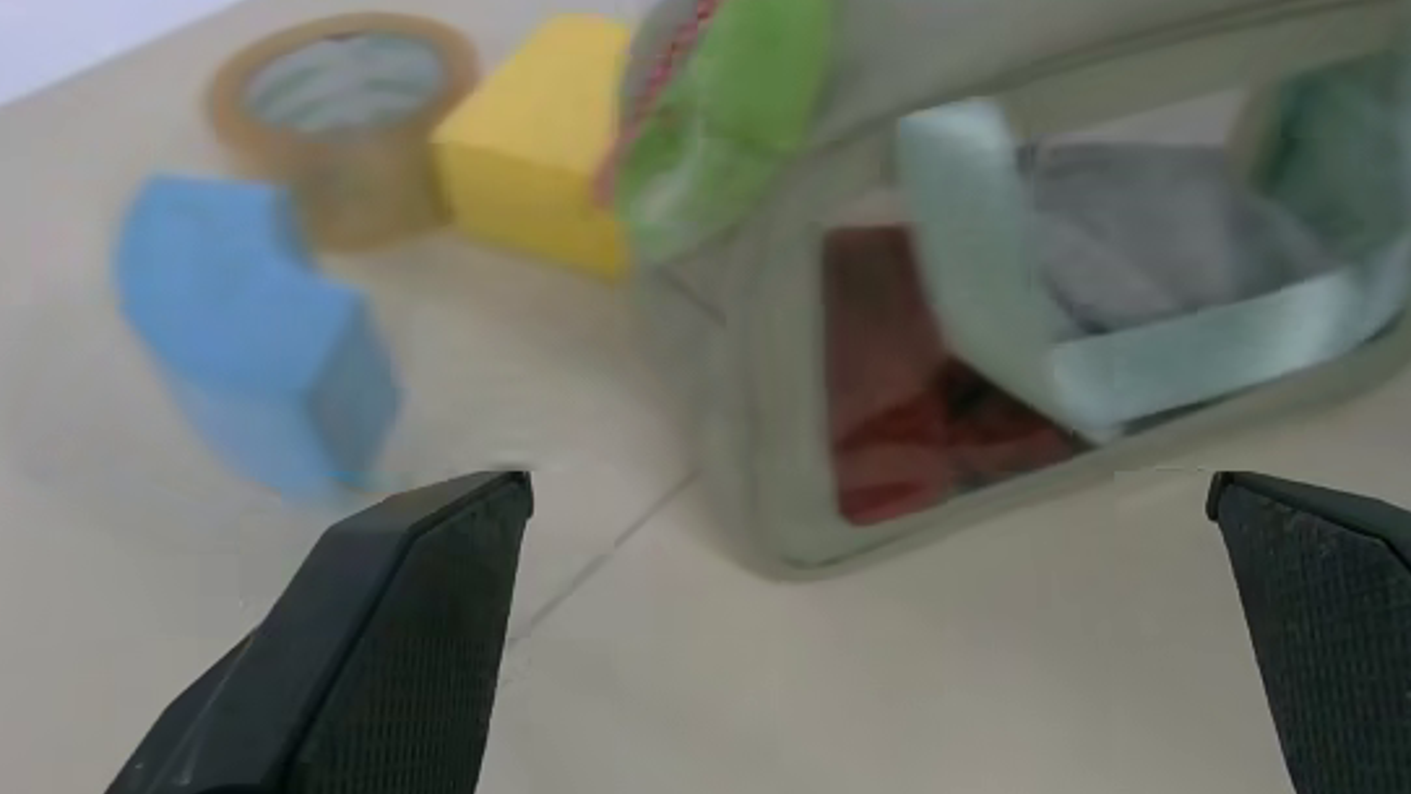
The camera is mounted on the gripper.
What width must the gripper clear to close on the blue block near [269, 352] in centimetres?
5.7 centimetres

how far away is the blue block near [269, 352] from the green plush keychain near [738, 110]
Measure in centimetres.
18.4 centimetres

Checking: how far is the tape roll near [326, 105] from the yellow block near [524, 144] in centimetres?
10.9 centimetres

